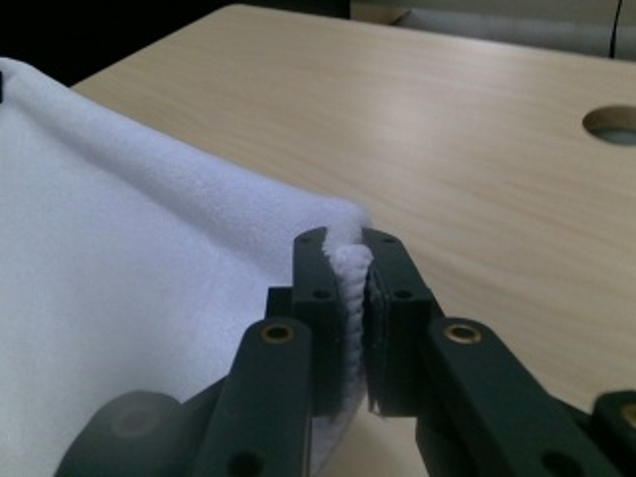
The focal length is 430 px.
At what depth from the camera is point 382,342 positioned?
0.259 ft

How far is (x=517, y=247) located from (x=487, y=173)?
6.5cm

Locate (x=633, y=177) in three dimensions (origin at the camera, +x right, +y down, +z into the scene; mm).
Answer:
(188, -36, 262)

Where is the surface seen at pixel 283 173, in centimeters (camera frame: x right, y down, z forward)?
(-2.6, -4.9, 32.6)

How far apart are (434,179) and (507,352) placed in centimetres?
23.9

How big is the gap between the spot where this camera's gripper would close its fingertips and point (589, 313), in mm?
158

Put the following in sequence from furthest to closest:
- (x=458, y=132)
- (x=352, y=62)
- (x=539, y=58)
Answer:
1. (x=352, y=62)
2. (x=539, y=58)
3. (x=458, y=132)

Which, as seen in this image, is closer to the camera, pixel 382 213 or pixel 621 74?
pixel 382 213

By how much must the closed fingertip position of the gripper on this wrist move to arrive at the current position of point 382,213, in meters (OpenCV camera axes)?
(0.036, -0.022, 0.166)

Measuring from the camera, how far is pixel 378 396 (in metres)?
0.081

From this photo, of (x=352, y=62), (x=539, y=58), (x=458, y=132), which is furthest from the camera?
(x=352, y=62)

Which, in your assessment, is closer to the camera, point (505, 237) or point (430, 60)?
point (505, 237)

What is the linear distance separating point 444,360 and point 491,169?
0.831 ft

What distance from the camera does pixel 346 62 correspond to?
0.434 m

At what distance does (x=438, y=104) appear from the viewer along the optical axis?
0.353 m

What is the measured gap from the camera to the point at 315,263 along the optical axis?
0.092m

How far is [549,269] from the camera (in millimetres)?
229

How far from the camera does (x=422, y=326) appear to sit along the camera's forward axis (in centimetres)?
7.6

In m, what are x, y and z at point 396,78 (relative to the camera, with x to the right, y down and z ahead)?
(0.071, -0.145, 0.393)

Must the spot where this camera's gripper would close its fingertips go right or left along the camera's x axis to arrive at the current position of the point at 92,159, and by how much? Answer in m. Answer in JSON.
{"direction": "left", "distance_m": 0.131}

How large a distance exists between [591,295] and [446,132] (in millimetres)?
160

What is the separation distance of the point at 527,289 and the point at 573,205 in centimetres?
7.0

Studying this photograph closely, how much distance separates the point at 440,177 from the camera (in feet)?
0.957

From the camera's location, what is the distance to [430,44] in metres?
0.428

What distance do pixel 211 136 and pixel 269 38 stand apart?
0.200 m

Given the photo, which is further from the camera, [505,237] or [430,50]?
[430,50]

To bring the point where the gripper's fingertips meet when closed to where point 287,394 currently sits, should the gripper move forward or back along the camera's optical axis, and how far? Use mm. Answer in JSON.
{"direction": "back", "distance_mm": 57}
